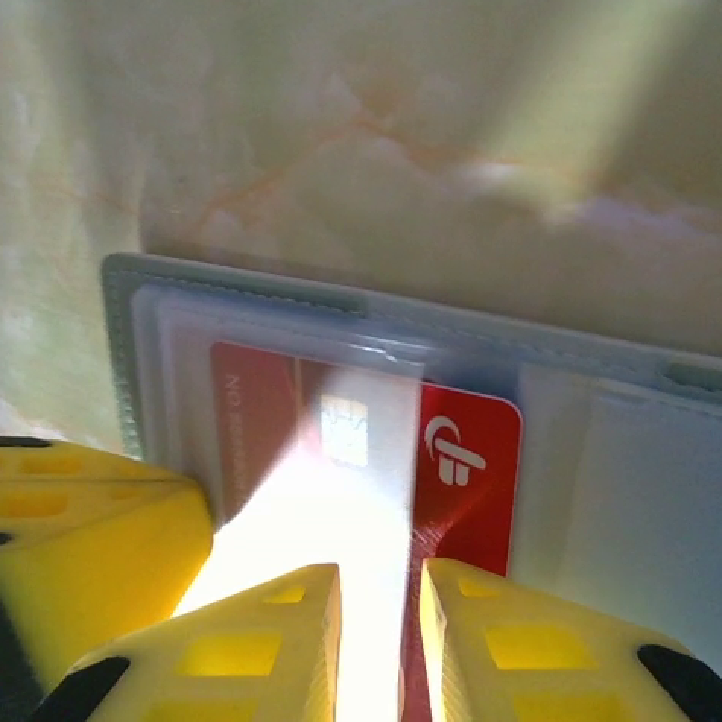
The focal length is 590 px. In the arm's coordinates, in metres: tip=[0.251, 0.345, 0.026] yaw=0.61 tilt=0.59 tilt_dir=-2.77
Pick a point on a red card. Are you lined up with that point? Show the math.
Red card: at (467, 456)
Going straight down, the gripper lands at: (405, 566)
Error right in the image ≈ 0.010 m
Error up in the image ≈ 0.023 m
Image right, in the arm's axes = (cos(yaw), sin(yaw)) = (cos(0.61), sin(0.61)) = (0.820, 0.573)
Image up, in the arm's axes = (-sin(yaw), cos(yaw)) = (-0.573, 0.820)
Move = error right × image right + error up × image up = 0.010 × (0.820, 0.573) + 0.023 × (-0.573, 0.820) = (-0.005, 0.025) m
New position = tip + move = (0.251, 0.345) + (-0.005, 0.025) = (0.246, 0.370) m
Length of the move = √((-0.005)² + 0.025²) = 0.025 m
Lined up (within 0.02 m)? 0.025 ≥ 0.02, so no
